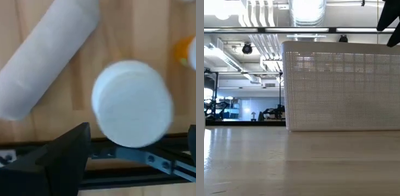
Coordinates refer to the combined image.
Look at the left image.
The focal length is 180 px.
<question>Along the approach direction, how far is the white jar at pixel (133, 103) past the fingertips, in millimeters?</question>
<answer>roughly 5mm</answer>
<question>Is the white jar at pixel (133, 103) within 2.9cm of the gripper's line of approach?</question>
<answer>yes</answer>
